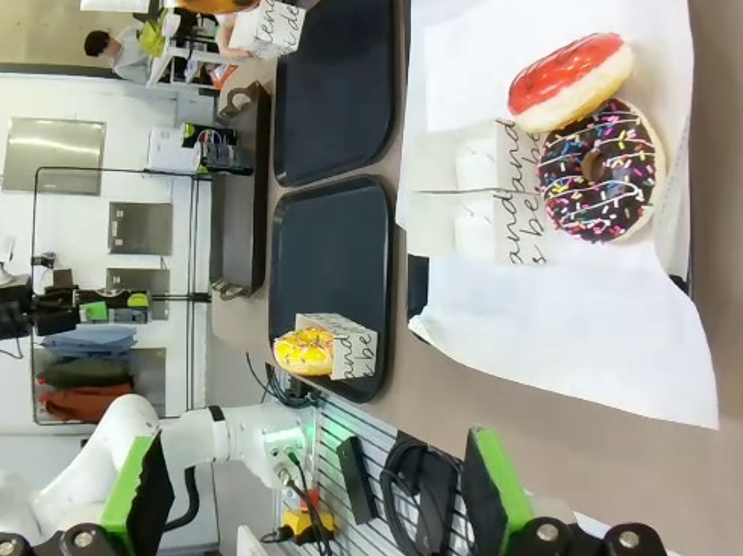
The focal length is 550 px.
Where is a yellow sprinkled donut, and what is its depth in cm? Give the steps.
Location: (304, 352)
Edges: (303, 331), (303, 374)
Span in pixels = 374 - 331 = 43 px
Physical span ~ 5.3 cm
Distance = focal length * physical span / span in pixels = 550 * 5.3 / 43 = 67.8 cm
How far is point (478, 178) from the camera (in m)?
0.43
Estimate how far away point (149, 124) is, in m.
4.24
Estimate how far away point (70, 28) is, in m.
4.06
